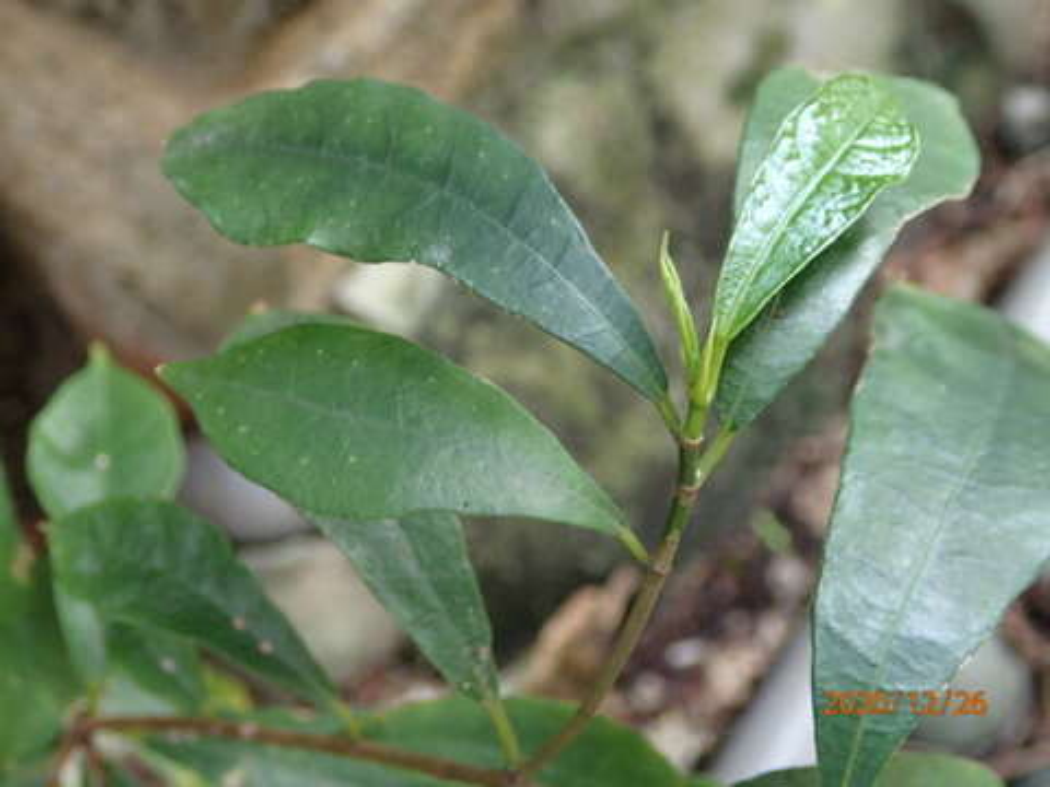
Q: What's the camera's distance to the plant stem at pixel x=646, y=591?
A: 27.7 centimetres.
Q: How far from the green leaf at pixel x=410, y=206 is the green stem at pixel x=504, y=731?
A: 10.0 centimetres
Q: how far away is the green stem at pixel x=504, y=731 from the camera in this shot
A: Somewhere near 32.4 centimetres.
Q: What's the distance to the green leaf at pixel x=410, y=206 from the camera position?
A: About 28.3 centimetres.
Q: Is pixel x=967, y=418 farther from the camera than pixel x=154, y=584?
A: no
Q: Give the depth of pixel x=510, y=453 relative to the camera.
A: I'd estimate 27.2 centimetres.
